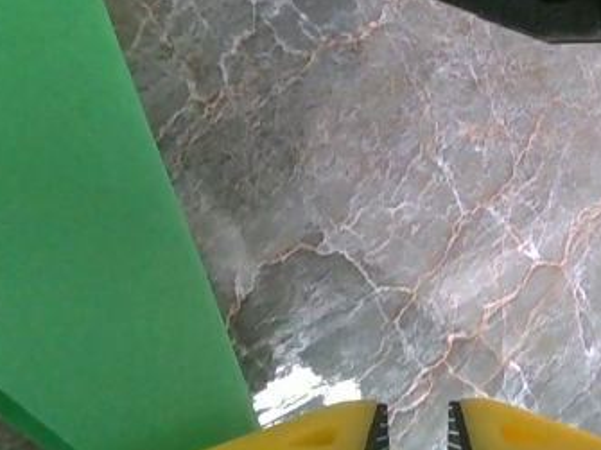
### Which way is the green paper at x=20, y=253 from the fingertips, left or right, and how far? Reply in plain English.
4.4 centimeters left or so.

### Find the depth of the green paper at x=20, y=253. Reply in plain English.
The camera is 7.7 centimeters from the green paper at x=20, y=253.

